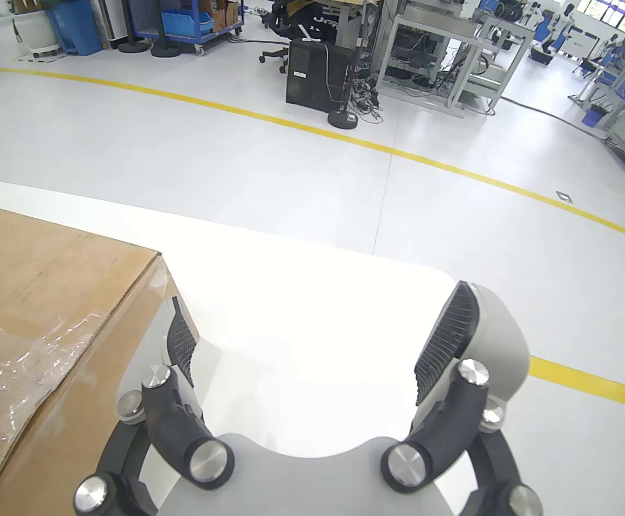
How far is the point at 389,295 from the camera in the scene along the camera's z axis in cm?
41.7

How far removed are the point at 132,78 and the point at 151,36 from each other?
858 millimetres

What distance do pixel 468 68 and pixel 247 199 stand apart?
2759 millimetres

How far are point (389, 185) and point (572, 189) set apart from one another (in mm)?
1743

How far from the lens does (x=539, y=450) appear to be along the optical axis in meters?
0.843

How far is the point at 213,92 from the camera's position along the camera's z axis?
2.230 metres

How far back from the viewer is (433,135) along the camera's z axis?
93.09 inches

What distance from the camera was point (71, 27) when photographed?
2271 mm

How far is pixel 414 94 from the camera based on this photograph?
9.761ft

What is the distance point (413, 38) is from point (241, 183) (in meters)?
2.871

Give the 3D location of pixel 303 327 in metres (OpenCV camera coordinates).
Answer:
(-0.015, 0.101, 0.363)

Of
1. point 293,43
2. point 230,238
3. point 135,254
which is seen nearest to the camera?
point 135,254

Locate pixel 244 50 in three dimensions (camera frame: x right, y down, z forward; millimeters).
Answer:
(-800, -2420, 3081)

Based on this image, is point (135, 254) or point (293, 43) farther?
point (293, 43)

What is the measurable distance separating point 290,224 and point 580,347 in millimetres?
1485

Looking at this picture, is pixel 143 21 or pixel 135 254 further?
pixel 143 21

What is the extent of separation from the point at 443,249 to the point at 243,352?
1.381 m

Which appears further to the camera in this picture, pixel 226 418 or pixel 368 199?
pixel 368 199

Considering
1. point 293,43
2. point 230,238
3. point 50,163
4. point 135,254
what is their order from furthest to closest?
point 293,43, point 50,163, point 230,238, point 135,254

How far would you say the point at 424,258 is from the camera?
1378 millimetres

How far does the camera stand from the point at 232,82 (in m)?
2.411

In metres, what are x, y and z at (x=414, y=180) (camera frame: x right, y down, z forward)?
(0.699, -0.509, 1.845)

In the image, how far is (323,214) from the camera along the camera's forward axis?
4.859 ft
